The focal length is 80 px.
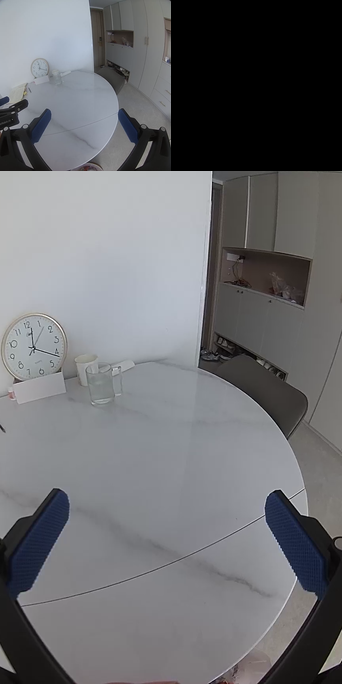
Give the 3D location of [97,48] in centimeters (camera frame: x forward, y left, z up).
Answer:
(277.5, -45.5, 139.1)

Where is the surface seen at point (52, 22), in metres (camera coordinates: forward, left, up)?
(0.672, 0.374, 0.739)

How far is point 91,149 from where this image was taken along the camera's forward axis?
1.054 feet

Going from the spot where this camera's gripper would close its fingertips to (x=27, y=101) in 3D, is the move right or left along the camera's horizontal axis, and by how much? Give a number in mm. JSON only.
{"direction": "left", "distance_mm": 126}

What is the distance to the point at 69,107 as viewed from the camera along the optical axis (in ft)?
1.89

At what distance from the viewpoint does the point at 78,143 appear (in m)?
0.35

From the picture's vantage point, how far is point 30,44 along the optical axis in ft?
2.34

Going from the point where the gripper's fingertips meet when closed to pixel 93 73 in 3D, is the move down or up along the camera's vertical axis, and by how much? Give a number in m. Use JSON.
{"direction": "up", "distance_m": 0.194}

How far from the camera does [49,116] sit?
4.03 inches

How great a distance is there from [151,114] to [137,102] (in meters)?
0.42

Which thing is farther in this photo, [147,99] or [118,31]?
[118,31]

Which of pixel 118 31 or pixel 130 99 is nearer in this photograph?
pixel 130 99

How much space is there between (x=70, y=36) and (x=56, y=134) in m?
1.00

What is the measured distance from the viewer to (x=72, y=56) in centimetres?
100.6

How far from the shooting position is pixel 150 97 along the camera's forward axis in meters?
1.39

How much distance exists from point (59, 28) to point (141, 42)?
5.288 feet

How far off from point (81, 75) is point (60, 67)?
0.30 m

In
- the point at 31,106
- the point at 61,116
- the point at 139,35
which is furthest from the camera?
the point at 139,35

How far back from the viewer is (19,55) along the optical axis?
0.71 m

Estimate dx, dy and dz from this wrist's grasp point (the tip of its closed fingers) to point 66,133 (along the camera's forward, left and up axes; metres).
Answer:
(0.282, 0.113, -0.241)

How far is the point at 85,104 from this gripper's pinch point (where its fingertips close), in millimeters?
478

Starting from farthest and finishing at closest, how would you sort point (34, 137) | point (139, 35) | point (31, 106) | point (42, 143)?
point (139, 35), point (31, 106), point (42, 143), point (34, 137)

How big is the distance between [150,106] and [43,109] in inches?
74.86

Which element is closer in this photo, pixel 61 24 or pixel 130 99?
pixel 61 24

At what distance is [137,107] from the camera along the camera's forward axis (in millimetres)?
1349

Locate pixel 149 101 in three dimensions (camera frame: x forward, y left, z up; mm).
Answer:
(1413, -1463, -349)

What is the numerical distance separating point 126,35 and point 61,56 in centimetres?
195.3
